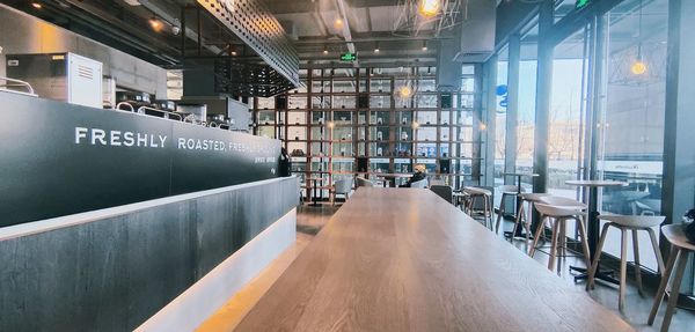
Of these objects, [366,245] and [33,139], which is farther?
[33,139]

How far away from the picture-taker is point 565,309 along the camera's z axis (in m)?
0.79

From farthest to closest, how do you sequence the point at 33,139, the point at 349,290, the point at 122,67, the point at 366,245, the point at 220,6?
the point at 122,67 → the point at 220,6 → the point at 33,139 → the point at 366,245 → the point at 349,290

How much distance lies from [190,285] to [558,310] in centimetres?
252

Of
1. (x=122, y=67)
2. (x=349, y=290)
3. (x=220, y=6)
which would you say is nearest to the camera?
(x=349, y=290)

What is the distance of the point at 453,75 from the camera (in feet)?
24.9

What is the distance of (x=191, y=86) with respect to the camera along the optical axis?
26.6ft

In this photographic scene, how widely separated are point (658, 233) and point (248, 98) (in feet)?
31.2

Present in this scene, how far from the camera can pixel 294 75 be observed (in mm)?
7176

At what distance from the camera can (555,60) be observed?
5566mm

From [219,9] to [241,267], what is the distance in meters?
2.77

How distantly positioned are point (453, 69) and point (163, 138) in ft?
21.3

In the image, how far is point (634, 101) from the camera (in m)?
4.11

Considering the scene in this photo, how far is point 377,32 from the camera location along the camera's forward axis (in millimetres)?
7859

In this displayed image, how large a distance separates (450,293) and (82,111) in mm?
2035

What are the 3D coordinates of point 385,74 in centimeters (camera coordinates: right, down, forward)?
(106, -257, 990)

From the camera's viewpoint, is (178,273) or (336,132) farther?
(336,132)

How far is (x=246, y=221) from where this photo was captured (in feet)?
12.5

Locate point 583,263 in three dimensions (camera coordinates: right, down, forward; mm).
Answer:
(3005, 1240, 4488)

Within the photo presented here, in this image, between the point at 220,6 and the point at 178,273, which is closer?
the point at 178,273

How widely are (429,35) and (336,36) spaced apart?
6.92 ft

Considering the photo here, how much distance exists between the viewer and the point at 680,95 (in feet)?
10.4

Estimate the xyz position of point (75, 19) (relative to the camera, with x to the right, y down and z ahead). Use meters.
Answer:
(-4.85, -2.63, 6.29)
